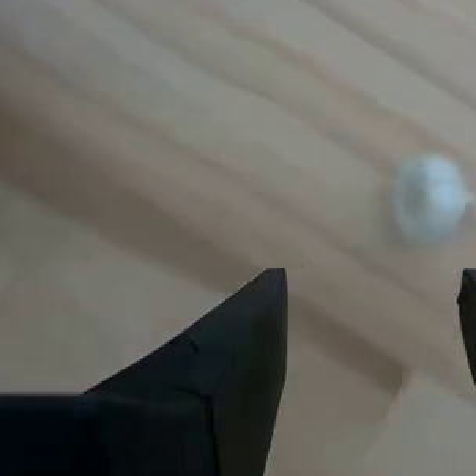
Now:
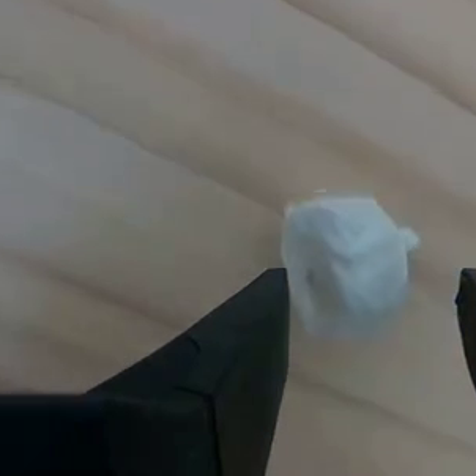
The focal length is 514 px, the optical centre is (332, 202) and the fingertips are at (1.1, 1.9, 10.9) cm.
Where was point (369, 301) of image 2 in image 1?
[438, 229]
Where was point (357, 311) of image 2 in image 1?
[432, 232]
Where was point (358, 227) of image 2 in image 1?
[439, 180]
